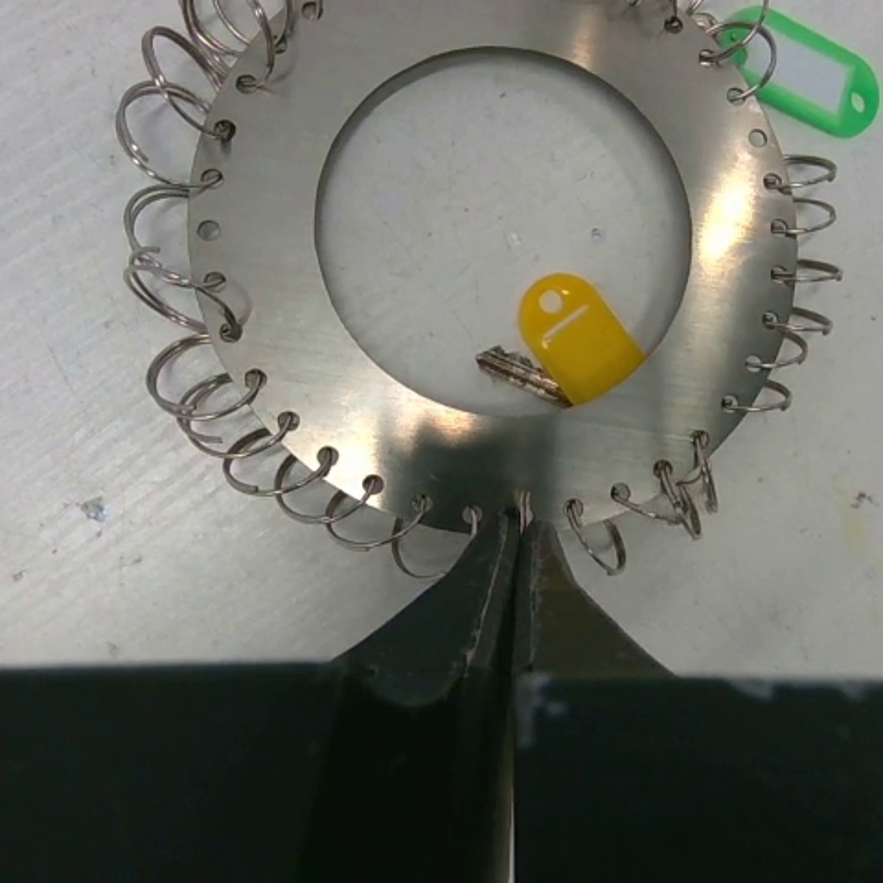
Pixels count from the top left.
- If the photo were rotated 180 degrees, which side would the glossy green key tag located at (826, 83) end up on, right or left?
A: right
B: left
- B
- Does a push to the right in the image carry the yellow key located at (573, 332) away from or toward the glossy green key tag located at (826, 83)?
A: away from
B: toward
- B
